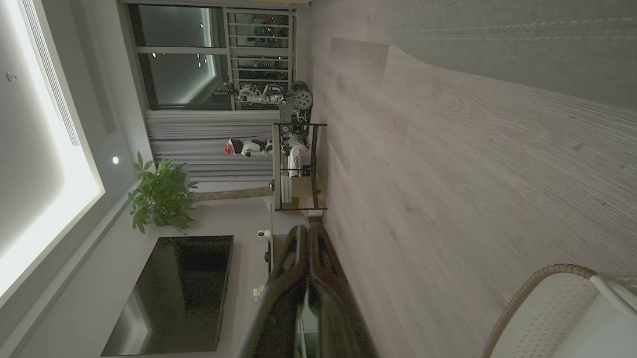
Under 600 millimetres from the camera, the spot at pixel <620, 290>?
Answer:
Yes
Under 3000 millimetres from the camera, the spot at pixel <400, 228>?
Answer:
Yes
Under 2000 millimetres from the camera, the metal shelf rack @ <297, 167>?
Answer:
No
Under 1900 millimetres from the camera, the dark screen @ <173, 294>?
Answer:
No
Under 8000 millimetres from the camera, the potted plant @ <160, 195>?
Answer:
Yes
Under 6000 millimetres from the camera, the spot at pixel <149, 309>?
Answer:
Yes
